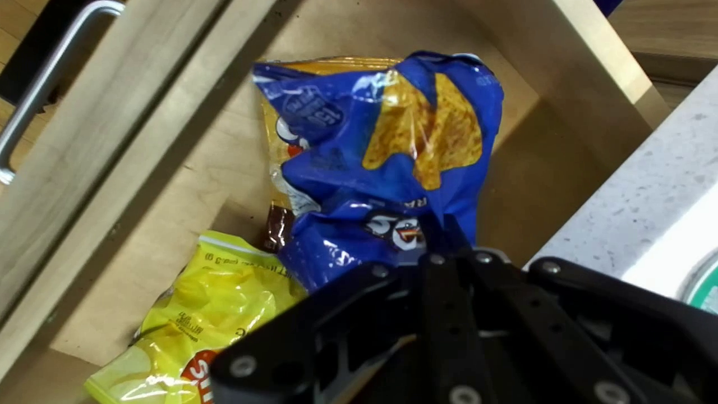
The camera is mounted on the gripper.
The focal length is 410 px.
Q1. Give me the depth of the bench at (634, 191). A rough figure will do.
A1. Depth: 0.15 m.

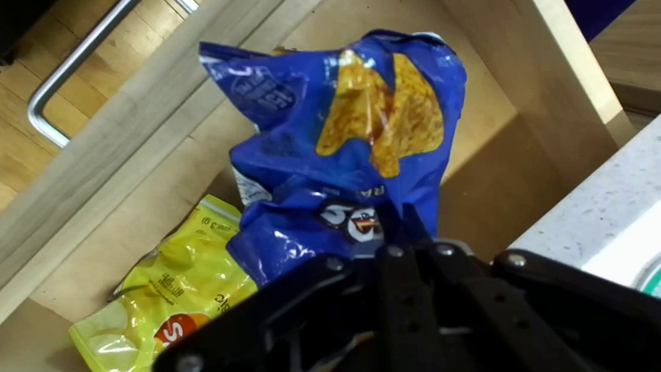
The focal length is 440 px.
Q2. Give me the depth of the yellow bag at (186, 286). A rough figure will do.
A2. Depth: 0.28 m.

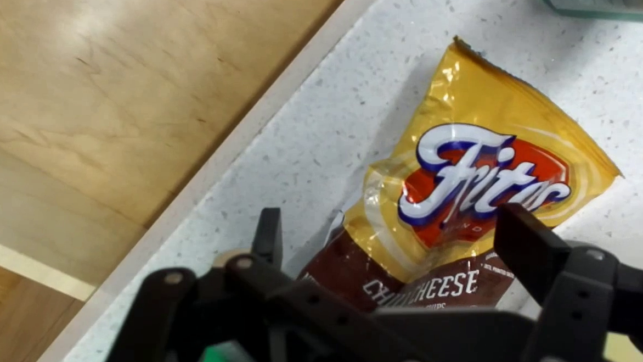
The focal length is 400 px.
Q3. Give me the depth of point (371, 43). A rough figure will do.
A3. Depth: 0.16 m.

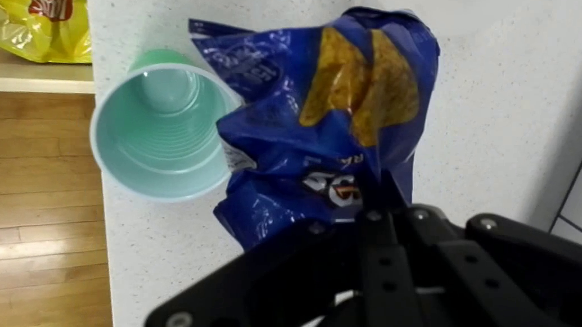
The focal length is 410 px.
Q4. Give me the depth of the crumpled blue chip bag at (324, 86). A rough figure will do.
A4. Depth: 0.13 m.

